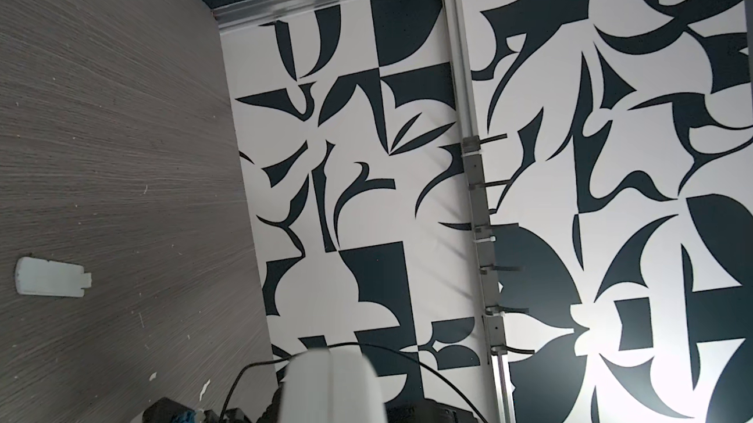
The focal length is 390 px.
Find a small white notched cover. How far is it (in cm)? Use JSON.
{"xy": [53, 285], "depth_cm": 30.2}
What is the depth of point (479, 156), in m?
0.739
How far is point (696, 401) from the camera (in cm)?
74.9
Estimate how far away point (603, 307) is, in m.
0.757
